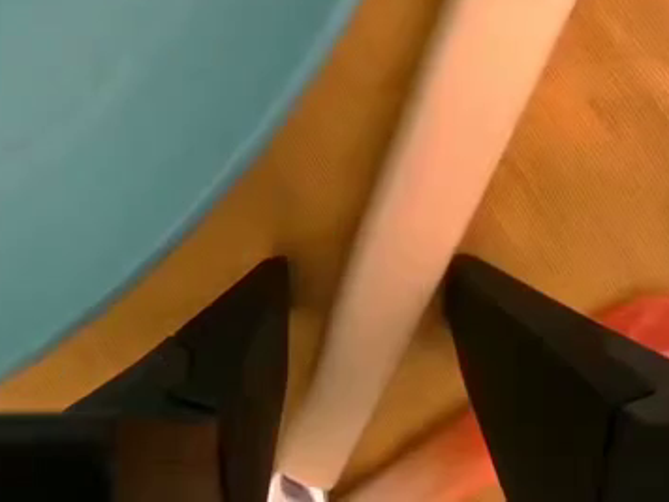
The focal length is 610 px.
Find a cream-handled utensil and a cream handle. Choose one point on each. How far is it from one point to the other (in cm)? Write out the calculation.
Cream-handled utensil: at (472, 108), depth ≈ 8.9 cm
Cream handle: at (388, 333), depth ≈ 9.6 cm
Difference in the image plane ≈ 3.7 cm
Depth difference = 9.6 - 8.9 = 0.7 cm
Straight-line distance = √(difference in the image plane² + depth difference²) = √(3.7² + 0.7²) = 3.8 cm
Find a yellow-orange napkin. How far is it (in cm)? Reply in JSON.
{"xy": [641, 108], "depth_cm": 9.8}
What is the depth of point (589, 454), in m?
0.062
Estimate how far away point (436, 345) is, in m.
0.103
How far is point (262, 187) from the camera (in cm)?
10.6
